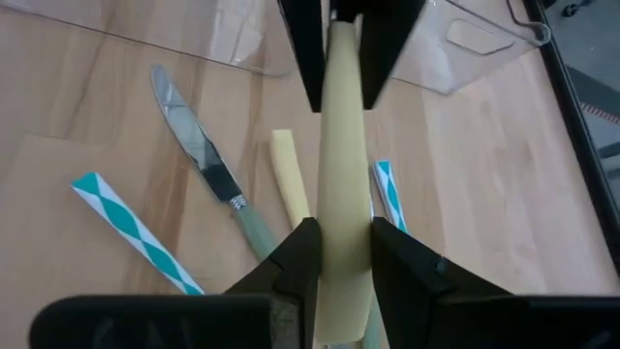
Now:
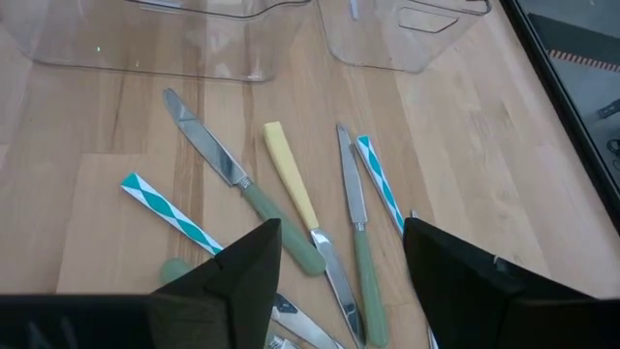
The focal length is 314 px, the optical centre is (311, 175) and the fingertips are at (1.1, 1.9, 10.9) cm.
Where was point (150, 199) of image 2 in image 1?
[111, 210]
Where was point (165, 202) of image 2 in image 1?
[130, 216]
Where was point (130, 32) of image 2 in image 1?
out of view
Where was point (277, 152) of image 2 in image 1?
[283, 167]
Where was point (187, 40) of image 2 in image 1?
[193, 11]
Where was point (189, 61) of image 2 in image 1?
[191, 36]
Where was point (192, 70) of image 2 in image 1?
[193, 48]
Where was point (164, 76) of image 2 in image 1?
[155, 48]
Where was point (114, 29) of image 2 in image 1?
out of view
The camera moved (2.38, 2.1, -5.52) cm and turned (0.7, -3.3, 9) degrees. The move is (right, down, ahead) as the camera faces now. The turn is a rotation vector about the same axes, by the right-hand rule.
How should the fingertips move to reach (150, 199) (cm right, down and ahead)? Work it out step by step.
Same point in image 1: (111, 210)
Lens distortion: small
Without the rotation = (111, 210) rotated by (-0.7, 3.3, -9) degrees = (143, 241)
Disparity in y = 241 - 199 = 42 px
Pixels from centre = 241 - 175 = 66 px
Depth = (focal length · move down - pixels from centre · move ahead) / disparity = (314 · 2.1 - 66 · (-5.52)) / 42 = (659.4 - (-364.32)) / 42 = 1023.72 / 42 = 24.4 cm
Right of the camera = (x - centre x) · depth / focal length = (150 - 311) · 24.4 / 314 = -12.5 cm
Down from the camera = (y - centre y) · depth / focal length = (199 - 175) · 24.4 / 314 = 1.9 cm
From the fingertips = (right, down, depth) - fingertips = (-12.5, 1.9, 24.4) - (1.1, 1.9, 10.9) = (-13.6, 0.0, 13.5) cm
Would the fingertips close on that exact spot? no
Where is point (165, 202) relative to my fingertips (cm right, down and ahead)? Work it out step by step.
Same point in image 1: (130, 216)
Lens distortion: small
Without the rotation = (130, 216) rotated by (-0.7, 3.3, -9) degrees = (161, 244)
Disparity in y = 244 - 202 = 42 px
Pixels from centre = 244 - 175 = 69 px
Depth = (focal length · move down - pixels from centre · move ahead) / disparity = (314 · 2.1 - 69 · (-5.52)) / 42 = (659.4 - (-380.88)) / 42 = 1040.28 / 42 = 24.8 cm
Right of the camera = (x - centre x) · depth / focal length = (165 - 311) · 24.8 / 314 = -11.5 cm
Down from the camera = (y - centre y) · depth / focal length = (202 - 175) · 24.8 / 314 = 2.1 cm
From the fingertips = (right, down, depth) - fingertips = (-11.5, 2.1, 24.8) - (1.1, 1.9, 10.9) = (-12.6, 0.2, 13.9) cm
Would the fingertips close on that exact spot? no
